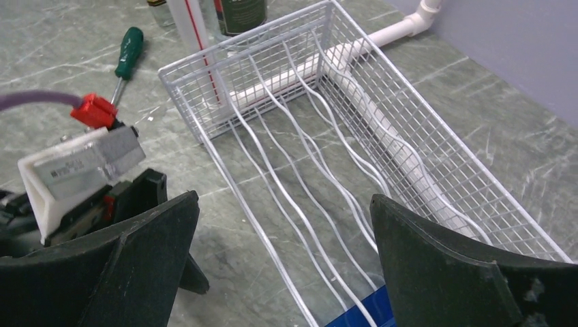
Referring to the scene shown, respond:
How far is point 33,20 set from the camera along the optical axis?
1.581ft

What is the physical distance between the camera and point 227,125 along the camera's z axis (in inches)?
16.47

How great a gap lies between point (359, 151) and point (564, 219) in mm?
287

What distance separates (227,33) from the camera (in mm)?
440

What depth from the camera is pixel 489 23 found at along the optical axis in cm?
44.5

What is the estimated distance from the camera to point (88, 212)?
7.70 inches

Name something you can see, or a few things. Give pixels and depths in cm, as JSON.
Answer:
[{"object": "rack", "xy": [327, 135], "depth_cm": 42.4}]

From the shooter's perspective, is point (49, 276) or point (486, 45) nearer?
point (49, 276)

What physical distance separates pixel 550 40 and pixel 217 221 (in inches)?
20.25

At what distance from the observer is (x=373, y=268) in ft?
1.164

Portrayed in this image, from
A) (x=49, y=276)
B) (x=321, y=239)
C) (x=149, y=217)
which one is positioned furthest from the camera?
(x=321, y=239)

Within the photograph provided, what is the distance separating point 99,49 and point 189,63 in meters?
0.284

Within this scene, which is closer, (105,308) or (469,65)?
(105,308)

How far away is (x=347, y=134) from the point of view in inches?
16.81

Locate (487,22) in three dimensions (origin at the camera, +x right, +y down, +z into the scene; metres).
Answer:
(0.295, -0.213, 0.448)

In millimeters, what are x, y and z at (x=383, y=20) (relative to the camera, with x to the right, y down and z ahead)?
(158, -250, 521)

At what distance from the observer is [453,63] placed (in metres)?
0.492

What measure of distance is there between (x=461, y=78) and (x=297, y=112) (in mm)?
279
